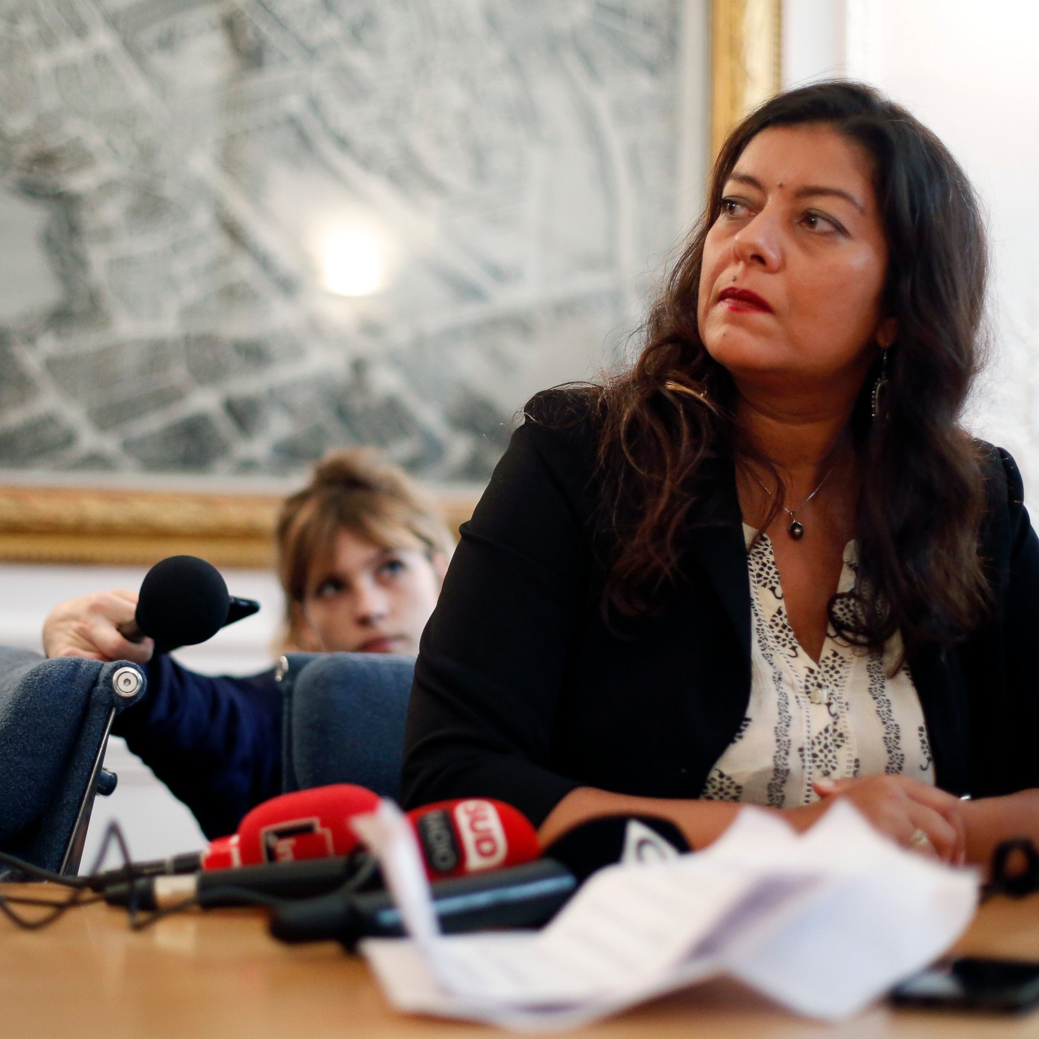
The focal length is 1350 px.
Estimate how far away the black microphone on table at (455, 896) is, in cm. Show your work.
Edges: (280, 939), (679, 833)
Physical span across the line of sight ≈ 21.2 cm
Span in the image = √((679 − 280)² + (939 − 833)²) = 413 px
Distance from the camera = focal length × physical span / span in the image = 1350 × 21.2 / 413 = 69.3 cm
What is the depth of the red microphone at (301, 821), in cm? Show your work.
Edges: (201, 858), (359, 838)
Physical span across the line of sight ≈ 10.7 cm
Span in the image = √((359 − 201)² + (858 − 838)²) = 159 px
Distance from the camera = focal length × physical span / span in the image = 1350 × 10.7 / 159 = 90.8 cm
